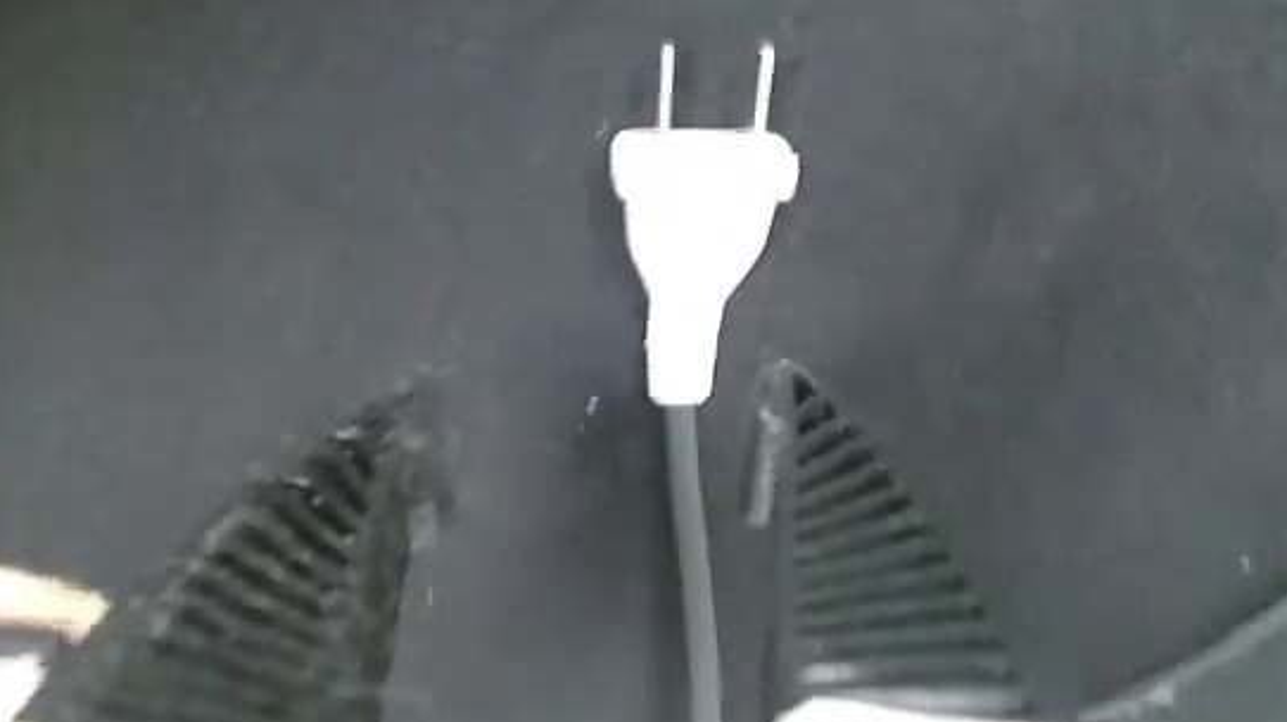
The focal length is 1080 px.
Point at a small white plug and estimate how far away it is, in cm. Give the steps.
Pixel: (701, 188)
Opposite edges: (628, 233), (775, 207)
Size in pixels = √((775 − 628)² + (233 − 207)²) = 149 px
Real size ≈ 2.1 cm
Distance = focal length × real size ÷ size in pixels = 1080 × 2.1 ÷ 149 = 15.2 cm
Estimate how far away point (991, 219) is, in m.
0.16
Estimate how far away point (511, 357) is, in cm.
16.0
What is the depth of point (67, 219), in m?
0.15
